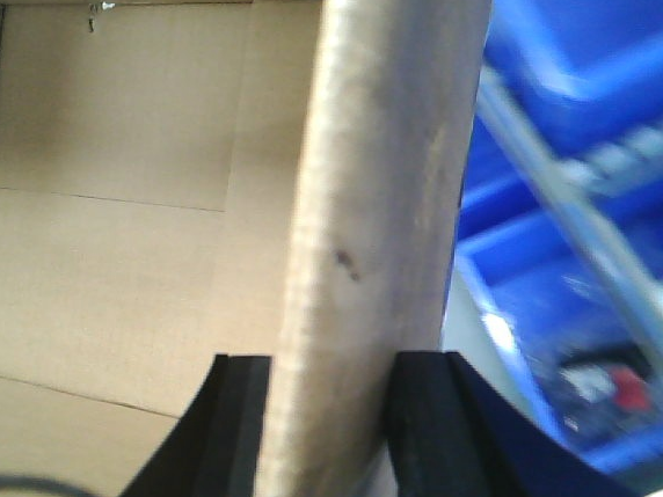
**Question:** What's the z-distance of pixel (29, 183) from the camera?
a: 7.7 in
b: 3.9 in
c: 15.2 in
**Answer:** c

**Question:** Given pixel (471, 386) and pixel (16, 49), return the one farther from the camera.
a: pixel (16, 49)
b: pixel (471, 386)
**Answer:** a

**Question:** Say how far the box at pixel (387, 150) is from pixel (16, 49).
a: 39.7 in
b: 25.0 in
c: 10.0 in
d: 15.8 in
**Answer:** d

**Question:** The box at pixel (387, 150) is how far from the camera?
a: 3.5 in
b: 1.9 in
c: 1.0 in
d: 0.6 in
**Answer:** a

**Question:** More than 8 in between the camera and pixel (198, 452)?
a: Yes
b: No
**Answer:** b

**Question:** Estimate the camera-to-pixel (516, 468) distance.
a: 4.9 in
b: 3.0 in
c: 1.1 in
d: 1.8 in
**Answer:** b

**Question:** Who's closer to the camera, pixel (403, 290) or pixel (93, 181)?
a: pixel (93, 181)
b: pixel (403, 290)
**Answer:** b

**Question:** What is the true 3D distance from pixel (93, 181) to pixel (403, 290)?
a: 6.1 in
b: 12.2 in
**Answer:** b

